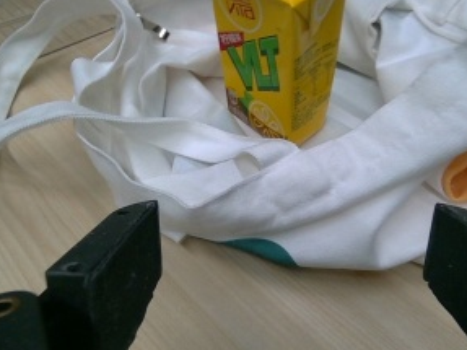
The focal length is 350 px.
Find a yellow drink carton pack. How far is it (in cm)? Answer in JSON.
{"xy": [279, 33], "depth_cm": 17.8}
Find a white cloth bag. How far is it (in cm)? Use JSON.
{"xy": [324, 205], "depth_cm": 17.4}
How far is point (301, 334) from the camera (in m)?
0.173
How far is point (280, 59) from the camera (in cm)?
18.8
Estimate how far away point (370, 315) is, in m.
0.179
